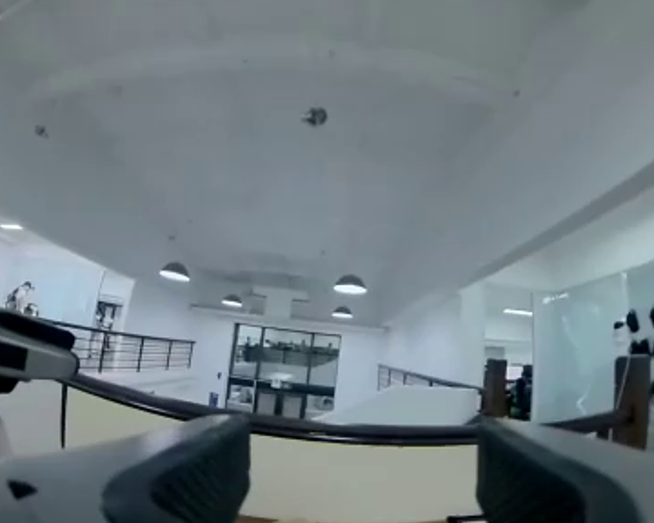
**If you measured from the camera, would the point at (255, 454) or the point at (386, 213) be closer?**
The point at (255, 454).

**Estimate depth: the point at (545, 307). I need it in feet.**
10.8 feet.

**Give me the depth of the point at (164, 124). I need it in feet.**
9.5 feet.

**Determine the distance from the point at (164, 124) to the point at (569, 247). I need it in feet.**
18.0 feet.

